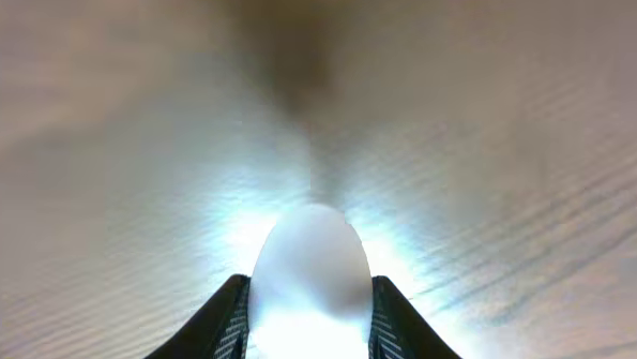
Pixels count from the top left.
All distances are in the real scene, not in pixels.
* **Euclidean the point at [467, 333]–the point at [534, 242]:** 6.3 centimetres
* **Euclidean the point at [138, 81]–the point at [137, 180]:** 4.5 centimetres
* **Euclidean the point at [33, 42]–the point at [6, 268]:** 11.9 centimetres
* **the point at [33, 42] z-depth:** 13.6 centimetres
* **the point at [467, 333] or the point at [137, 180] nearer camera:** the point at [137, 180]
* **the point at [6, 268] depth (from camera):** 17.5 centimetres
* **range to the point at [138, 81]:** 14.3 centimetres
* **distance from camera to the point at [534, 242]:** 17.4 centimetres
